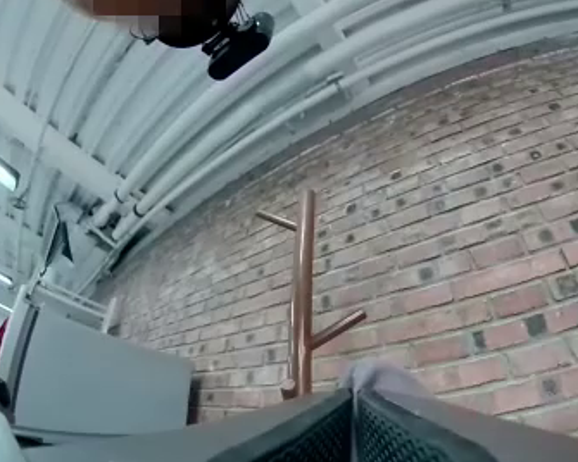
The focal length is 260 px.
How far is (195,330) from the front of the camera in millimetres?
1003

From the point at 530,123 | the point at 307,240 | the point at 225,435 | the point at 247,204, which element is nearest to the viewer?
the point at 225,435

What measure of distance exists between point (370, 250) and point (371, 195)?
20.4 centimetres

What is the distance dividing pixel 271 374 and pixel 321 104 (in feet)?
3.859

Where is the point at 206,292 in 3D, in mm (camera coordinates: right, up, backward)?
(-356, -253, -1100)

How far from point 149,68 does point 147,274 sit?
129.4 centimetres

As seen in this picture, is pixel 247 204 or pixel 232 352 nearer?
pixel 232 352

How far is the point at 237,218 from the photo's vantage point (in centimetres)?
127.0

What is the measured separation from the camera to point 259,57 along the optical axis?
3.233ft

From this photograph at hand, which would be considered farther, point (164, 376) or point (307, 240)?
point (164, 376)

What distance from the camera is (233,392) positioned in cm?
70.4

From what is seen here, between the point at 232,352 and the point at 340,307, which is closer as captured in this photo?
the point at 340,307

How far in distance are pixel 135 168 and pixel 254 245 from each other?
100.9 centimetres

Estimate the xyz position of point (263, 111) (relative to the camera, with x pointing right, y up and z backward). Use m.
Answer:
(-0.132, 0.552, -1.187)

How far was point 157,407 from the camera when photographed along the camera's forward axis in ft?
2.126

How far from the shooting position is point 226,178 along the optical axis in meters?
1.636

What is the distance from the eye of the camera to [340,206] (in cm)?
84.0

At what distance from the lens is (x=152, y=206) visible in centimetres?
171.6

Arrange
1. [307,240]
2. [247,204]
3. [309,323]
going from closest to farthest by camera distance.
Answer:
1. [309,323]
2. [307,240]
3. [247,204]

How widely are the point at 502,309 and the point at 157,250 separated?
1995 mm

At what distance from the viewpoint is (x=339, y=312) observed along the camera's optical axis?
620mm

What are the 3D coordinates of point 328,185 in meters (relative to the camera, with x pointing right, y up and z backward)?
(0.141, 0.169, -0.945)

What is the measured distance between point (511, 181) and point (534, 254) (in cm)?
21.2
